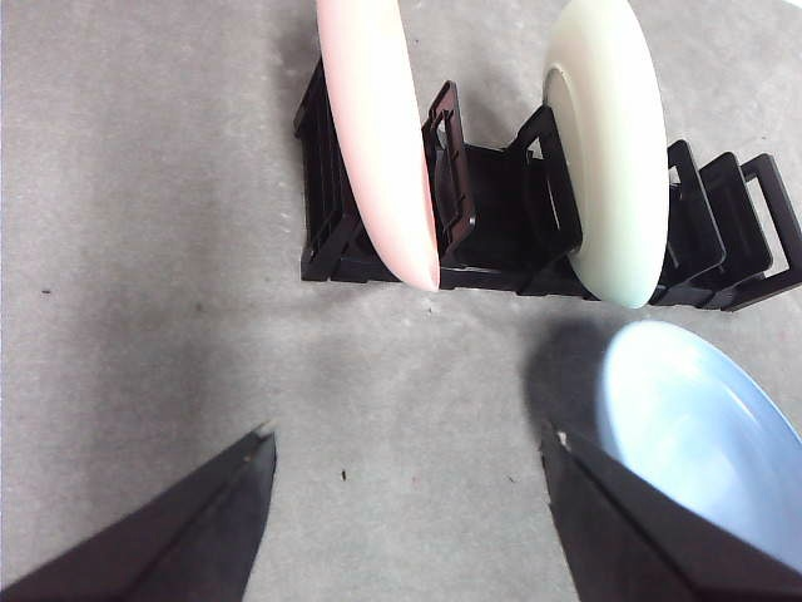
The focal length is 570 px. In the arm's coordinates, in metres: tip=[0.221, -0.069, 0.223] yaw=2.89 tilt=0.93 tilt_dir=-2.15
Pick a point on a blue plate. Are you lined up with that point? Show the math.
Blue plate: at (696, 439)
Spot straight below the gripper: (252, 542)
Error right in the image: about 0.275 m
Error up in the image: about 0.070 m
Image right, in the arm's axes = (cos(yaw), sin(yaw)) = (cos(2.89), sin(2.89)) = (-0.969, 0.249)
Image up, in the arm's axes = (-sin(yaw), cos(yaw)) = (-0.249, -0.969)
Move = error right * image right + error up * image up = 0.275 * (-0.969, 0.249) + 0.070 * (-0.249, -0.969) = (-0.284, 0.001) m
Target = tip + move = (0.221, -0.069) + (-0.284, 0.001) = (-0.063, -0.068) m
Distance to move = sqrt((-0.284)^2 + 0.001^2) = 0.284 m
Lined up (within 0.02 m)? 0.284 >= 0.02, so no
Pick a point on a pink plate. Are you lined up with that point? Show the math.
Pink plate: at (376, 126)
Spot straight below the gripper: (252, 542)
Error right in the image: about 0.008 m
Error up in the image: about 0.151 m
Image right, in the arm's axes = (cos(yaw), sin(yaw)) = (cos(2.89), sin(2.89)) = (-0.969, 0.249)
Image up, in the arm's axes = (-sin(yaw), cos(yaw)) = (-0.249, -0.969)
Move = error right * image right + error up * image up = 0.008 * (-0.969, 0.249) + 0.151 * (-0.249, -0.969) = (-0.045, -0.144) m
Target = tip + move = (0.221, -0.069) + (-0.045, -0.144) = (0.176, -0.213) m
Distance to move = sqrt((-0.045)^2 + (-0.144)^2) = 0.151 m
Lined up (within 0.02 m)? 0.151 >= 0.02, so no
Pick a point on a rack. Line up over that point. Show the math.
Rack: at (501, 238)
Spot straight below the gripper: (252, 542)
Error right in the image: about 0.148 m
Error up in the image: about 0.208 m
Image right, in the arm's axes = (cos(yaw), sin(yaw)) = (cos(2.89), sin(2.89)) = (-0.969, 0.249)
Image up, in the arm's axes = (-sin(yaw), cos(yaw)) = (-0.249, -0.969)
Move = error right * image right + error up * image up = 0.148 * (-0.969, 0.249) + 0.208 * (-0.249, -0.969) = (-0.195, -0.165) m
Target = tip + move = (0.221, -0.069) + (-0.195, -0.165) = (0.026, -0.234) m
Distance to move = sqrt((-0.195)^2 + (-0.165)^2) = 0.255 m
Lined up before moving (within 0.02 m)? 0.255 >= 0.02, so no
